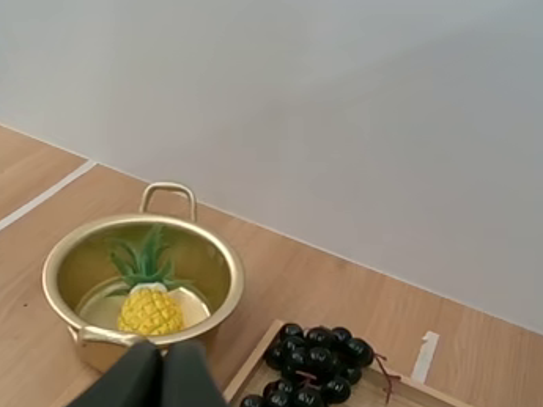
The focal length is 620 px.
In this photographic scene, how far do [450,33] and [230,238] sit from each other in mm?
310

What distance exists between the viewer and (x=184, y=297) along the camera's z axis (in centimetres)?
57.1

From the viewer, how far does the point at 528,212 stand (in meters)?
0.560

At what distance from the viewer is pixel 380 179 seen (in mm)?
608

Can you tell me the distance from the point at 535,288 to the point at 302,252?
0.764 feet

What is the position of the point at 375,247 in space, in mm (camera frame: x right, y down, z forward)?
(108, 46, 651)

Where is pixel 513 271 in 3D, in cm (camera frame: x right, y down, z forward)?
(23.0, 6.4, 59.5)

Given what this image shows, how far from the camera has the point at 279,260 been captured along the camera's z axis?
65.7cm

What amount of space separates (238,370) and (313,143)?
0.770 feet

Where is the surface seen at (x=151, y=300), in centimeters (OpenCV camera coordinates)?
(-9.8, 7.9, 49.4)

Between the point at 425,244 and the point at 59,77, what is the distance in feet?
1.518

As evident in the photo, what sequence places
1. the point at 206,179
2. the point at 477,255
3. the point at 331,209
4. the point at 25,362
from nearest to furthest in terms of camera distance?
the point at 25,362
the point at 477,255
the point at 331,209
the point at 206,179

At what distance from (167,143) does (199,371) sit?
2.018ft

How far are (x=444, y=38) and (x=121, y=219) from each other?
325mm

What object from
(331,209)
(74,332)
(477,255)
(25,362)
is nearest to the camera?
(74,332)

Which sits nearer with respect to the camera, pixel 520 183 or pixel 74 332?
pixel 74 332

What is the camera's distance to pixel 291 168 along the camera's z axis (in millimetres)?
646

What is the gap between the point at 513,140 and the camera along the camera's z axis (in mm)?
533

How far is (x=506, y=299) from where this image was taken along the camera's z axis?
0.615 meters

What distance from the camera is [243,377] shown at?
1.603 feet

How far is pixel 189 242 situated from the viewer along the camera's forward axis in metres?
0.570

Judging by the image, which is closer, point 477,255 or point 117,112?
point 477,255

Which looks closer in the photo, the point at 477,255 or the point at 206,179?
the point at 477,255
